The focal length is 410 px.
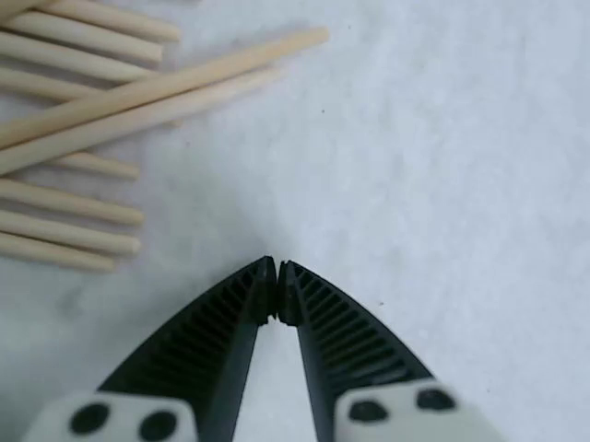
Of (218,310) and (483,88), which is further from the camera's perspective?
(483,88)

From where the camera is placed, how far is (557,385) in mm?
190

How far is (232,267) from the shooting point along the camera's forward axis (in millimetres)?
143

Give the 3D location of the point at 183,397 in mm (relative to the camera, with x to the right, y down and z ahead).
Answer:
(-23, 34, 81)

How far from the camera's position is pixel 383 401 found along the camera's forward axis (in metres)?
0.076

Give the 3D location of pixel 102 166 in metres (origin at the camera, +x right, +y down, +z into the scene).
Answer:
(-0.061, -0.017, 0.125)

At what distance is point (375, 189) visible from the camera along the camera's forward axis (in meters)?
0.159

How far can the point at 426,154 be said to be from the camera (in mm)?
163

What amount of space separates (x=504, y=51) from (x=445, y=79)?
30 millimetres

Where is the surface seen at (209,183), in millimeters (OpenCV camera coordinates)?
(-32, -13, 139)

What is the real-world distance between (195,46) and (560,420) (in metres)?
0.221

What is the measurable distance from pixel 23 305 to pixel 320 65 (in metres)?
0.124

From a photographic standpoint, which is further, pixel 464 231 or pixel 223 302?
pixel 464 231

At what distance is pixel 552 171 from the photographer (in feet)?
0.582

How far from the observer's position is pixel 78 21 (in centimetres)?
12.0

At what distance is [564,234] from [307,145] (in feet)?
0.398

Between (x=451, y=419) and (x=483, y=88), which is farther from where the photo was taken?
(x=483, y=88)

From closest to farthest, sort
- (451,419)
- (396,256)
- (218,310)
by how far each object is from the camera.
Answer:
(451,419), (218,310), (396,256)

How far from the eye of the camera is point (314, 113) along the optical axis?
0.148 meters

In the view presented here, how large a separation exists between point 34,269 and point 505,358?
183 mm

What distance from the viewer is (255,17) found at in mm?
138

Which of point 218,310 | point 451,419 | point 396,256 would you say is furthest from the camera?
point 396,256

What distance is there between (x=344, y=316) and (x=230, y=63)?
84 mm
